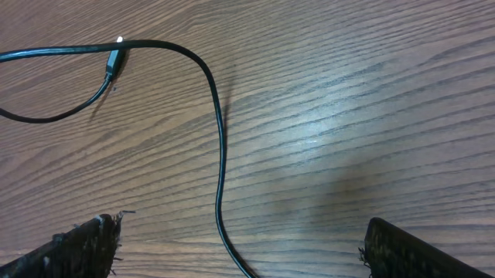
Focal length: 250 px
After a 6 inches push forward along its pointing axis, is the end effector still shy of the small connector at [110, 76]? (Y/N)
Y.

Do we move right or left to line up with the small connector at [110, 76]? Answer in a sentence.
To line up with the small connector at [110, 76], the gripper must shift left.

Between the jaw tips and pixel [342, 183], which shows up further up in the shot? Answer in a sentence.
In the shot, pixel [342, 183] appears further up.

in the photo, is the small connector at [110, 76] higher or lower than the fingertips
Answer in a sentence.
The small connector at [110, 76] is higher in the photo.

